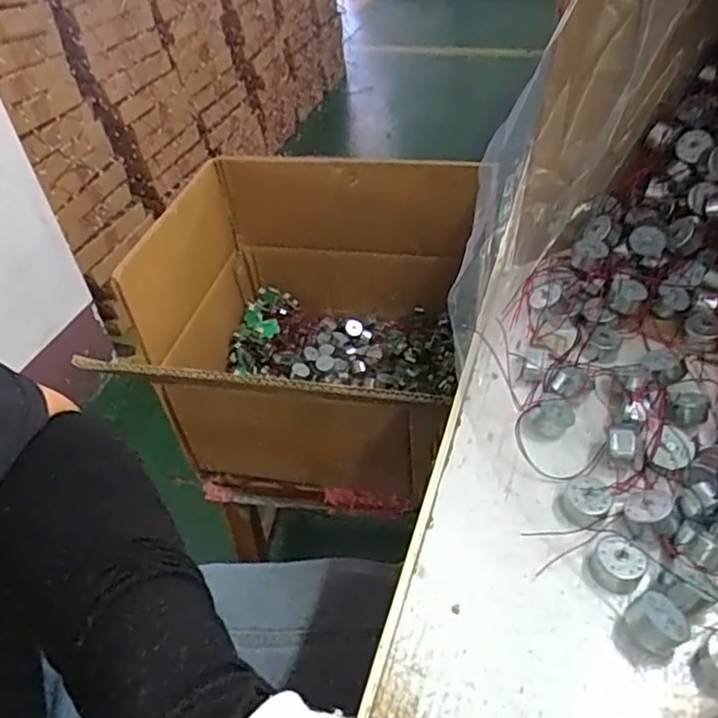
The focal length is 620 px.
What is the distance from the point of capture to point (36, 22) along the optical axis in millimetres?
1148

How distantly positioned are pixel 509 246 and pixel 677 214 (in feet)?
0.41

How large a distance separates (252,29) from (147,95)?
1.700 feet

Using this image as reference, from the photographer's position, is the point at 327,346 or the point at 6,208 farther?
the point at 6,208

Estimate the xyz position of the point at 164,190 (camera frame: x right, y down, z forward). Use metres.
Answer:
(-0.488, -0.422, 1.549)

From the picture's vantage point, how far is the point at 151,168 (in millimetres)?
1530

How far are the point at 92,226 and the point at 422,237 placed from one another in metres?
0.87

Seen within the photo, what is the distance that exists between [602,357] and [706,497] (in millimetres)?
121

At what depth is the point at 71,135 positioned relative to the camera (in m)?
1.26

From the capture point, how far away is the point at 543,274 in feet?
1.45

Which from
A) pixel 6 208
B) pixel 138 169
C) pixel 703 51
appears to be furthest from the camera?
pixel 138 169

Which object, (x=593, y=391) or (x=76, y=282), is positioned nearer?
(x=593, y=391)

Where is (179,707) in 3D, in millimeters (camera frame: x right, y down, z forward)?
(-56, 108, 192)

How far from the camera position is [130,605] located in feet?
0.78

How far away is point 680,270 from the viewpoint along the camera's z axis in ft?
1.41

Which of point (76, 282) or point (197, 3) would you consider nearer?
point (76, 282)

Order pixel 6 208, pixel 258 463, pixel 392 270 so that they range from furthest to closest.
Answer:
pixel 6 208 → pixel 392 270 → pixel 258 463

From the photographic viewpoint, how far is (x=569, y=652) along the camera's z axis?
0.916ft

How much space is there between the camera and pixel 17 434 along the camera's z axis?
0.31 meters

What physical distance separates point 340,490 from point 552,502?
1.371 feet

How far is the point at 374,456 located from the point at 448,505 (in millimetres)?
314

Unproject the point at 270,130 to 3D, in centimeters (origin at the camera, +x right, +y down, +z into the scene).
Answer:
(-29.9, -76.9, 207.9)

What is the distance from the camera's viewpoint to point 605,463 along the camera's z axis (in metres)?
0.35
